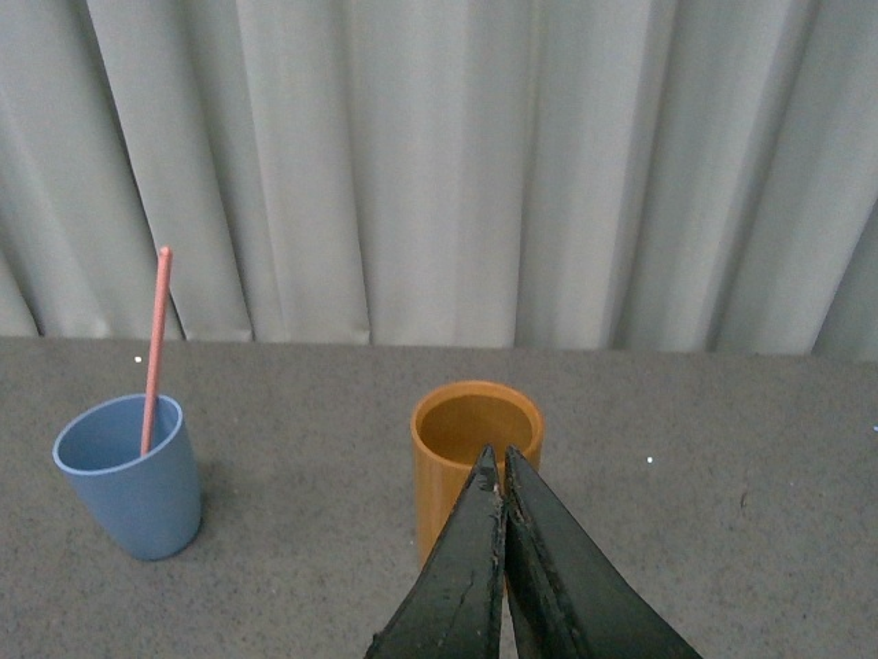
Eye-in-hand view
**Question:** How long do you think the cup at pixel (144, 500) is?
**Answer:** around 11.9 cm

